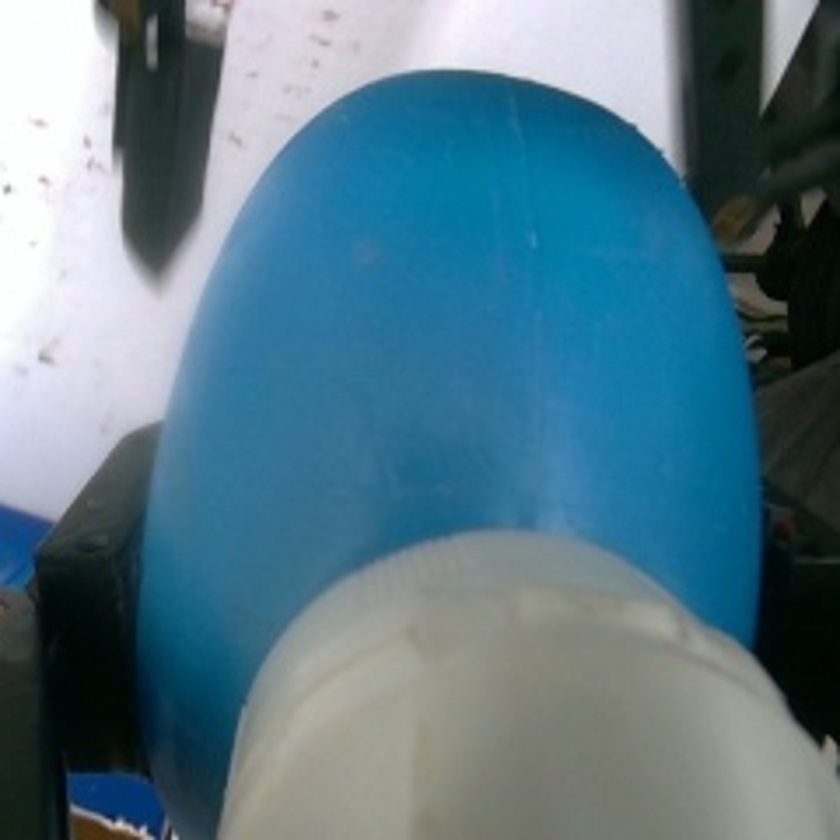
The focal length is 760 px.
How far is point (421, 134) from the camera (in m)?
0.077
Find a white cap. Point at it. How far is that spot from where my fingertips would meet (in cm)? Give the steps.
Where the fingertips would meet: at (398, 471), depth ≈ 11.4 cm
White cap: at (498, 698), depth ≈ 4.8 cm
Ahead = object depth - fingertip depth = 4.8 - 11.4 = -6.6 cm
Right of the fingertips ≈ 0.1 cm
Down from the fingertips ≈ 1.0 cm
Distance = √(ahead² + right² + down²) = √((-6.6)² + 0.1² + 1.0²) = 6.7 cm
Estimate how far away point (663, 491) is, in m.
0.069
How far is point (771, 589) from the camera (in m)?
0.077
